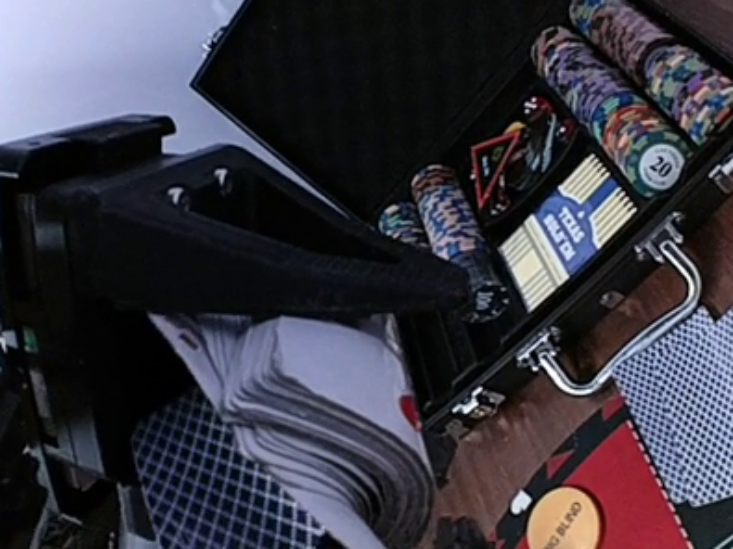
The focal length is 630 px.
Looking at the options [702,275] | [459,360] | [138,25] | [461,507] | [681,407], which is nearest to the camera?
[681,407]

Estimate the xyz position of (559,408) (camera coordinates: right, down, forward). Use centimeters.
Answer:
(11.3, 8.1, 35.6)

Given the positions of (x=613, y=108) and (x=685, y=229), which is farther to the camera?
(x=613, y=108)

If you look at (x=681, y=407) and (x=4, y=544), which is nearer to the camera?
(x=4, y=544)

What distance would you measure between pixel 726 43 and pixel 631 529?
29.3 cm

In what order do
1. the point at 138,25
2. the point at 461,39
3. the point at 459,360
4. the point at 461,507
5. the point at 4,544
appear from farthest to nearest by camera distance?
the point at 138,25, the point at 461,39, the point at 459,360, the point at 461,507, the point at 4,544

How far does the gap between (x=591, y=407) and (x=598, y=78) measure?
19.9 cm

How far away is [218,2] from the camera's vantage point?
19.78 inches

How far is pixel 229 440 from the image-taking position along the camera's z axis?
0.122 meters

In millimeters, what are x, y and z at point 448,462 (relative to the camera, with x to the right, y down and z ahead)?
(54, 129, 415)

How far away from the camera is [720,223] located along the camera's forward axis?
0.303 metres

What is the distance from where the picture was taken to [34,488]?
101 millimetres

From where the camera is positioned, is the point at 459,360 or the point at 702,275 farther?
the point at 459,360

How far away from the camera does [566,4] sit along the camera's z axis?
424mm

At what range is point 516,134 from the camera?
0.428 meters

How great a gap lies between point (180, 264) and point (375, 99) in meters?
0.415

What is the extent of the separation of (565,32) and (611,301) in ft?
0.645

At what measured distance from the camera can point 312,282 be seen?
0.120 m

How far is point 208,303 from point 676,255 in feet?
0.854

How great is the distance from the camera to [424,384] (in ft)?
1.399

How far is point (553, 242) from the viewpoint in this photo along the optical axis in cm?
37.4

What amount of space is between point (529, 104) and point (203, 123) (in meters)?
0.304

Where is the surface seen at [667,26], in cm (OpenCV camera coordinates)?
(19.0, -15.3, 34.4)
